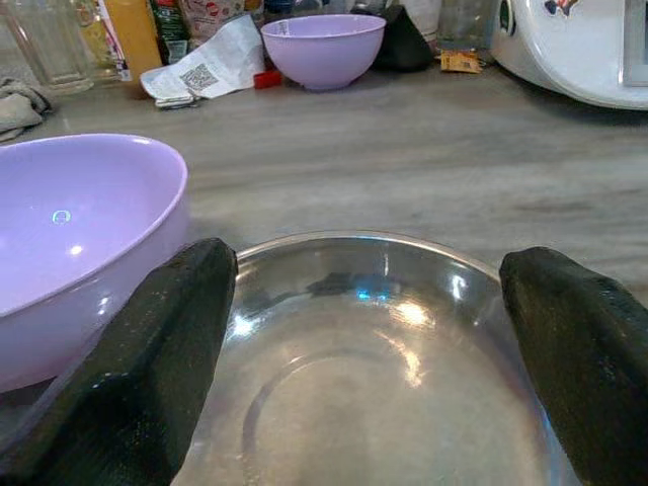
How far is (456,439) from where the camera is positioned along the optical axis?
0.439ft

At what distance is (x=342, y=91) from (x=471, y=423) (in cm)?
38.9

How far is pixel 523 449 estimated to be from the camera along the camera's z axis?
125 millimetres

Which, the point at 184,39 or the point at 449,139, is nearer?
the point at 449,139

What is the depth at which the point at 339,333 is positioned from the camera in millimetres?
169

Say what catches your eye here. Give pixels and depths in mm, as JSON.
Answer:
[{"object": "shallow round steel plate", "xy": [374, 363], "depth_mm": 160}]

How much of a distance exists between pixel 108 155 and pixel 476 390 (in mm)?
202

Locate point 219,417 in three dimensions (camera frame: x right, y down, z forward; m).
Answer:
(-0.038, 0.065, 0.147)

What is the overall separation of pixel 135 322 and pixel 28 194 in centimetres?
19.1

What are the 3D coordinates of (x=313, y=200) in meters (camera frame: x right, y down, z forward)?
(-0.007, -0.023, 0.270)

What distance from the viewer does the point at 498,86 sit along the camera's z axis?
17.17 inches

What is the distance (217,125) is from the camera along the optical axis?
400mm

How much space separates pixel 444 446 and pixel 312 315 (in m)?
0.070

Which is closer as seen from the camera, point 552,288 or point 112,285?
point 552,288

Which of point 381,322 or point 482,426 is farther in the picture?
point 381,322

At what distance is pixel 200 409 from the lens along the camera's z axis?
7.9cm

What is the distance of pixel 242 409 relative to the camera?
150 millimetres

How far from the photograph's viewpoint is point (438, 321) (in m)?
0.162
